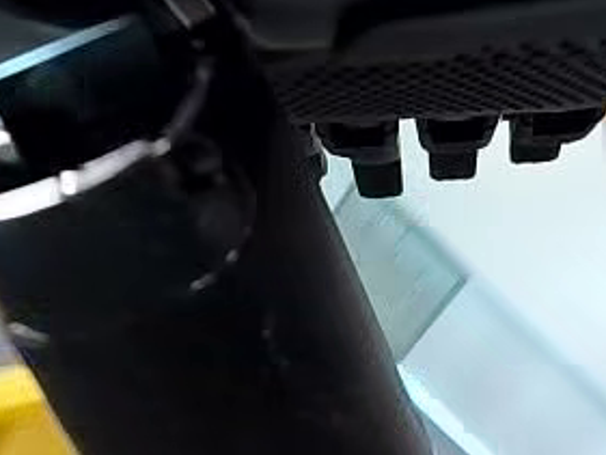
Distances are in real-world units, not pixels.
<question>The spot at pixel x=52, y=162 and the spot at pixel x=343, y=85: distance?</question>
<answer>0.028 m.</answer>
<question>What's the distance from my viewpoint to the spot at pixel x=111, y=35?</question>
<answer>0.053 m.</answer>
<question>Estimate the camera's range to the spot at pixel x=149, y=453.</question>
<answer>0.061 m.</answer>
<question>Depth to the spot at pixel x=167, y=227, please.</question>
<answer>0.053 m.</answer>
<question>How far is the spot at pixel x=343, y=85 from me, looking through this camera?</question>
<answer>0.069 m.</answer>
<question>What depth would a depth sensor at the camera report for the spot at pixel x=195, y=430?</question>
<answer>0.060 m.</answer>
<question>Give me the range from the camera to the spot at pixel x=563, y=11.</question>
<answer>0.055 m.</answer>
